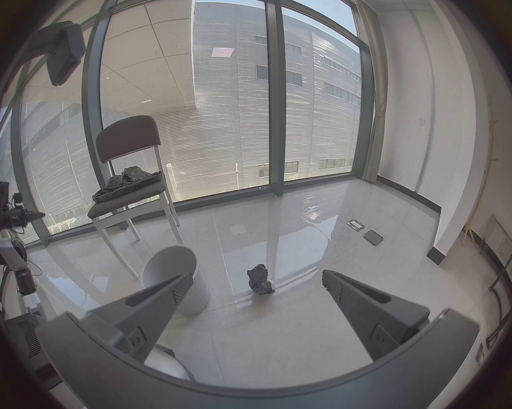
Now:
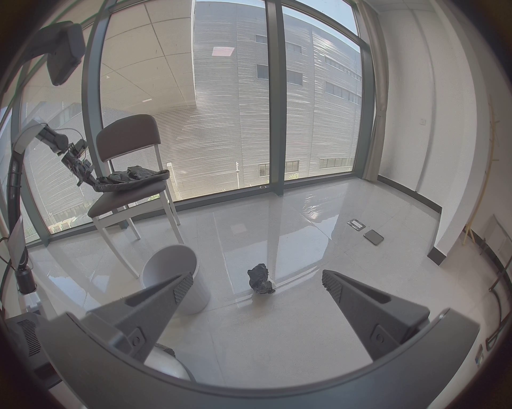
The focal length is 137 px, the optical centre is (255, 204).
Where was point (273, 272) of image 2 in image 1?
[272, 273]
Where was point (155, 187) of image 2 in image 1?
[154, 188]
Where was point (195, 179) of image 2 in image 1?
[195, 180]
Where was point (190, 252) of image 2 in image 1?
[189, 253]
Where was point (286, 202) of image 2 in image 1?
[285, 203]
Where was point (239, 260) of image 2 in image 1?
[239, 261]
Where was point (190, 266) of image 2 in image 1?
[189, 266]
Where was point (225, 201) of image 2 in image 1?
[225, 202]
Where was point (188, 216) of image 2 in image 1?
[188, 216]
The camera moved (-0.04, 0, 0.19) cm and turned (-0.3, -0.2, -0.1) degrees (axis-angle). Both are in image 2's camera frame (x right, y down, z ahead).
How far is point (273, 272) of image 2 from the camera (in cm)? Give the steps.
Match in image 1: (272, 273)
Lens distortion: small
Without the rotation = (272, 273) rotated by (0.3, 0.2, 0.1) degrees = (272, 272)
Disparity in x = 272 − 273 = -1 px, too small to triangulate
Depth ≈ 64.1 cm
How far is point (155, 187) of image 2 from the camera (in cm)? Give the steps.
Match in image 1: (154, 188)
Lens distortion: too large to triangulate
Depth ≈ 49.3 cm
